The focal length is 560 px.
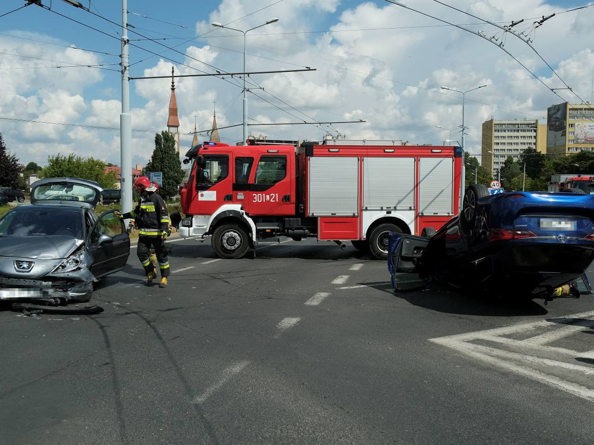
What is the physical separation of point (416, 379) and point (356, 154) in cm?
928

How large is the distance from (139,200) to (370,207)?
591 cm

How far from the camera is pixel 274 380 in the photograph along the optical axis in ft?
15.6

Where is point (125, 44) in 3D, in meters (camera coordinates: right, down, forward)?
(-5.76, -5.98, 18.72)

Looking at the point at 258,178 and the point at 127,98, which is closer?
the point at 258,178

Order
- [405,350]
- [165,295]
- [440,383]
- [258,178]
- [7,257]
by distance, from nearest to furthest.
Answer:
[440,383] → [405,350] → [7,257] → [165,295] → [258,178]

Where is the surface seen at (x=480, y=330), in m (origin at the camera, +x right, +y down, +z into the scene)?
(2.24, 1.32, 6.87)

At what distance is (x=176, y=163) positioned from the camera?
7865 centimetres

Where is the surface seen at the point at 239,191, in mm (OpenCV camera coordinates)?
(-1421, -769, 13744)

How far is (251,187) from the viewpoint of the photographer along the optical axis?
45.0ft

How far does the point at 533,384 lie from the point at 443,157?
31.5 ft

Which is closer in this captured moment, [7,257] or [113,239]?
[7,257]

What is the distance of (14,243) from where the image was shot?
749 cm

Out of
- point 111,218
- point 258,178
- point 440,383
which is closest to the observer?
point 440,383

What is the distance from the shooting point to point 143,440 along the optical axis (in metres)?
3.54

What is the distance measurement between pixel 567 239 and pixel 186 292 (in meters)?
5.66

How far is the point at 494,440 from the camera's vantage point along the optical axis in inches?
144

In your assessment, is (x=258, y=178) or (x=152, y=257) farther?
(x=258, y=178)

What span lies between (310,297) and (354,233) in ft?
16.7

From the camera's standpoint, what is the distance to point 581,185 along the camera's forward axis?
32.0m

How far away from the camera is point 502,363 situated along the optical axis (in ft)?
17.9

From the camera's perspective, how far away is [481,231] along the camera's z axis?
7360mm

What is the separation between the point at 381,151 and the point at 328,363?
916cm
